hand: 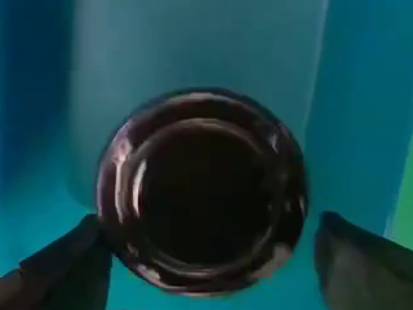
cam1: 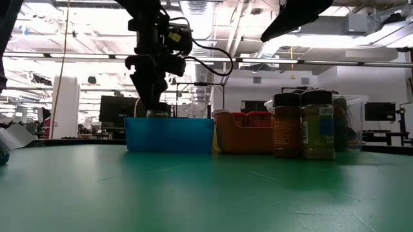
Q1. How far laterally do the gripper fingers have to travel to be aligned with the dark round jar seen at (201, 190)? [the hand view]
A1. Left 4 mm.

